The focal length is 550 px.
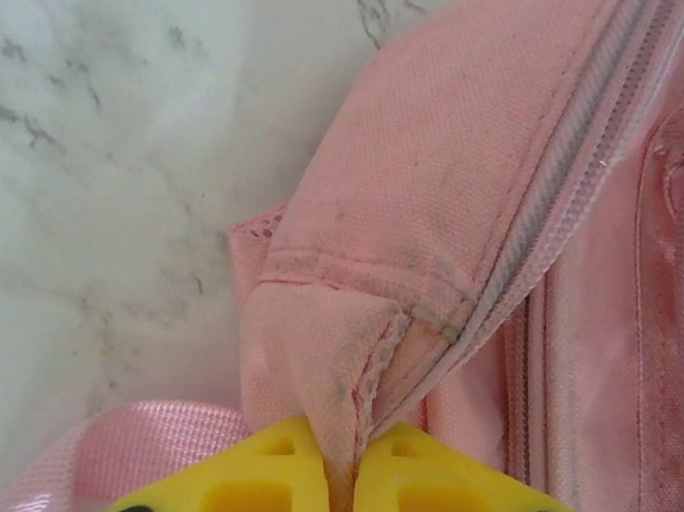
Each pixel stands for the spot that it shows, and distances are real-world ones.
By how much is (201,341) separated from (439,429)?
57 millimetres

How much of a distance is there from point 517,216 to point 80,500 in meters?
0.10

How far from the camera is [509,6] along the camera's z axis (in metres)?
0.10

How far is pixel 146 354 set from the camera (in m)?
0.12

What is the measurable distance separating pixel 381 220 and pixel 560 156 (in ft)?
0.10

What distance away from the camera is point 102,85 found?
0.11 m

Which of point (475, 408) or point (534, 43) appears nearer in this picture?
point (534, 43)

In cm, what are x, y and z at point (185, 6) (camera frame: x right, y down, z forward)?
(-3.2, -5.1, 11.4)

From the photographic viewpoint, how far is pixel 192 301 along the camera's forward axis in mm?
120

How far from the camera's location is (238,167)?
4.83 inches

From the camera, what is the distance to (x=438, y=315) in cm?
8.3

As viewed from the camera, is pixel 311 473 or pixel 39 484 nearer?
pixel 311 473

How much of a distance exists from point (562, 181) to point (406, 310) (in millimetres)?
31

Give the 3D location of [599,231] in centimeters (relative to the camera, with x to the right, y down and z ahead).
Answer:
(6.3, -0.6, 13.3)

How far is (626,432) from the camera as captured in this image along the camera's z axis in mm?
127

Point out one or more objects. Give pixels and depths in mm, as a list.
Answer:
- student bag (479,188): 86 mm

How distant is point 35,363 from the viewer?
0.10m

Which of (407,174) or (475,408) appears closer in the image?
(407,174)
